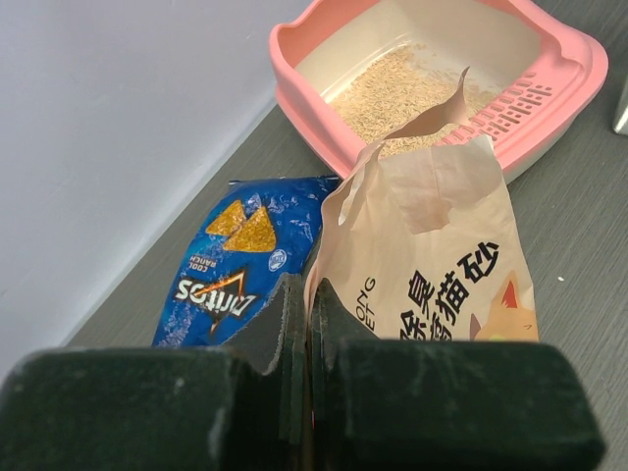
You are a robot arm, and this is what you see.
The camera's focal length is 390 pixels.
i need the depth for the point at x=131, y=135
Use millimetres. Estimated at 568 millimetres.
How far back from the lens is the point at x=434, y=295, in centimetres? 22.0 centimetres.
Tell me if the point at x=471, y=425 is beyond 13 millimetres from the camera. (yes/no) yes
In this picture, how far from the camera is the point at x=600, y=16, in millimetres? Its depth is about 495 millimetres.
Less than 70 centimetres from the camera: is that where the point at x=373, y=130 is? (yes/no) yes
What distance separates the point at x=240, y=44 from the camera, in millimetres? Somewhere near 622 millimetres.
